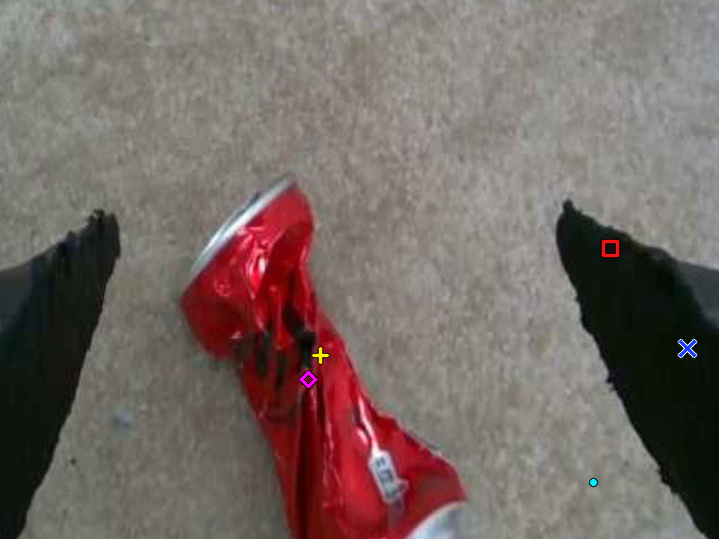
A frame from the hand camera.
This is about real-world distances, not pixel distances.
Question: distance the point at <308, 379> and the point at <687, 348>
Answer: 10.1 cm

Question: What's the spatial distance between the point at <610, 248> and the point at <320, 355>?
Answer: 8.9 cm

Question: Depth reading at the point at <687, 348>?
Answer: 9.5 cm

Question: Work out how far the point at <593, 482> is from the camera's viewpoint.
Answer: 24.1 cm

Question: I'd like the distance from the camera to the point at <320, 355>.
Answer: 17.2 cm

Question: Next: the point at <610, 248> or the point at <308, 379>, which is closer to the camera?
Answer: the point at <610, 248>

